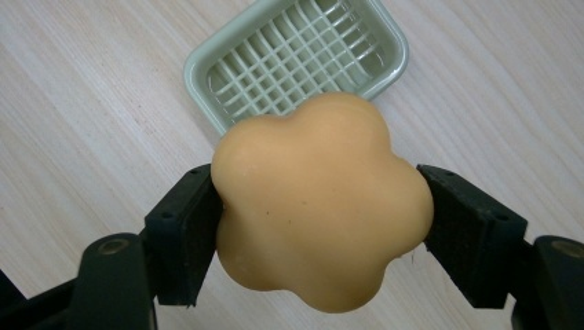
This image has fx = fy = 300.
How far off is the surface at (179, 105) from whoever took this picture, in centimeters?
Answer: 20.7 centimeters or so.
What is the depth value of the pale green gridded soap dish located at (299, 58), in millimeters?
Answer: The depth is 193 millimeters.
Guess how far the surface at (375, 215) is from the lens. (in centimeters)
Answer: It's about 6.9 centimeters away.
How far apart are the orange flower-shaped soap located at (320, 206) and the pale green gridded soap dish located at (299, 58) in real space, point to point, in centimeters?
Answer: Around 14.8 centimeters.
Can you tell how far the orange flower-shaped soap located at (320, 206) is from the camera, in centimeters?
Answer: Its depth is about 6.8 centimeters.
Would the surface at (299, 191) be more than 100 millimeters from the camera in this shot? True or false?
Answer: False.
